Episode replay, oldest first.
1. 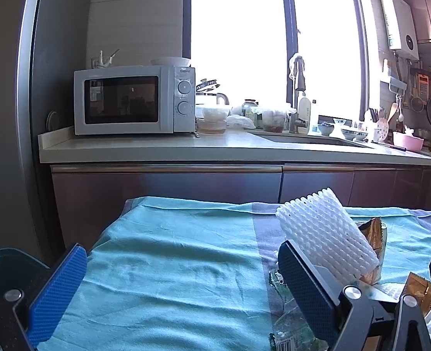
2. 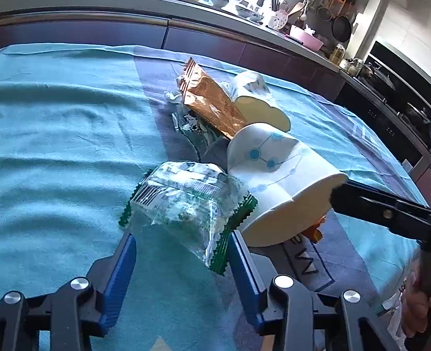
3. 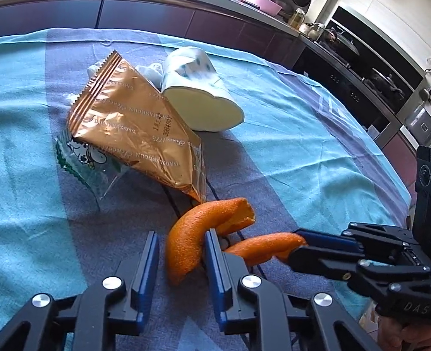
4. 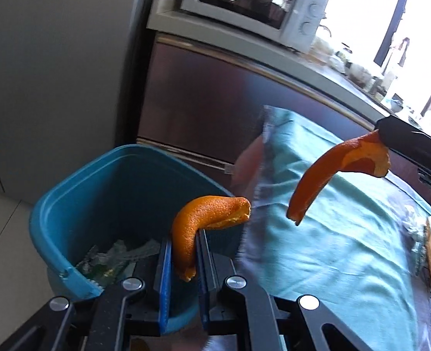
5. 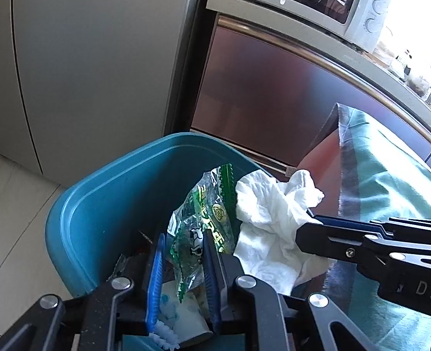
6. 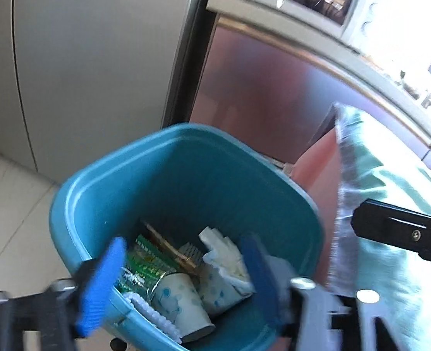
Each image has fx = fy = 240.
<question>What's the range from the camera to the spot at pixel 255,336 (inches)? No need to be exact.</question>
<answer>5 in.</answer>
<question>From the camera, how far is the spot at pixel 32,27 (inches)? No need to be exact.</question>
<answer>15 in.</answer>
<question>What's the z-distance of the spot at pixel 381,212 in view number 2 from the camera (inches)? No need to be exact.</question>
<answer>5 in.</answer>
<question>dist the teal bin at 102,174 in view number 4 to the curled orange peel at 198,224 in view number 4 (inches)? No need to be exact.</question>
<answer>7 in.</answer>
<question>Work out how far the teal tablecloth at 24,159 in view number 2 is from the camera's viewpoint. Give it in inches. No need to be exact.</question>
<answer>5 in.</answer>
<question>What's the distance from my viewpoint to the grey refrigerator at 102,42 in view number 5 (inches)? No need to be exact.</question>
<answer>16 in.</answer>
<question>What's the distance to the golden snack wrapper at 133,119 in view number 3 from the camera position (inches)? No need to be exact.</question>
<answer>5 in.</answer>
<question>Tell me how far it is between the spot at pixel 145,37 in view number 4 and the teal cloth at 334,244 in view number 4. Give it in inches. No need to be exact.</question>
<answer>22 in.</answer>
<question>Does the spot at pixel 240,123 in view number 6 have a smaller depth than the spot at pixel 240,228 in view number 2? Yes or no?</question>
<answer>No.</answer>
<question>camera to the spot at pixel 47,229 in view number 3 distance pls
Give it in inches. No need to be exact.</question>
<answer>4 in.</answer>
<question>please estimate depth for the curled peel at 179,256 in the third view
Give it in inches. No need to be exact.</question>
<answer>4 in.</answer>
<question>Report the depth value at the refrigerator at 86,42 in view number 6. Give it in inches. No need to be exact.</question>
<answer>16 in.</answer>
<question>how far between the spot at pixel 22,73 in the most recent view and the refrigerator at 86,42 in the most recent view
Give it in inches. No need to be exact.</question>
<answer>11 in.</answer>
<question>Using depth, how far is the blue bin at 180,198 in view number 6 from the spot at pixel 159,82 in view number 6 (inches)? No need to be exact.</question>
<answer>12 in.</answer>
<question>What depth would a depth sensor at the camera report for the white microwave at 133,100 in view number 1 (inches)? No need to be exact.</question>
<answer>30 in.</answer>
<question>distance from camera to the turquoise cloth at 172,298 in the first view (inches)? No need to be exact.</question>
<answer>9 in.</answer>
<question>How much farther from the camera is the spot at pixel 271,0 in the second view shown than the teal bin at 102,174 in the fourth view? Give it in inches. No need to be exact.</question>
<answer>42 in.</answer>
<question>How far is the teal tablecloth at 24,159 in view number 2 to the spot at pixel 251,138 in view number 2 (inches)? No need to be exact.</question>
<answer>6 in.</answer>
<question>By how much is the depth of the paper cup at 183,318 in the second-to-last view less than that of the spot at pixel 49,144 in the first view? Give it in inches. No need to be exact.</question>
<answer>15 in.</answer>
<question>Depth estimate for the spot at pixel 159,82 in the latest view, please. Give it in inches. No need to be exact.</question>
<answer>18 in.</answer>
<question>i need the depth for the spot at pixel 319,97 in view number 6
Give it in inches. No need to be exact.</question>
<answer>20 in.</answer>
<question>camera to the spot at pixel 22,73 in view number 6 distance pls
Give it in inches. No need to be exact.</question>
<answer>18 in.</answer>
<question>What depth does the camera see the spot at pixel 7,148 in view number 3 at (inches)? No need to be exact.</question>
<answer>4 in.</answer>
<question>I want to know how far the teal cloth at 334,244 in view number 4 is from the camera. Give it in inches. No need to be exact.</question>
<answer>8 in.</answer>
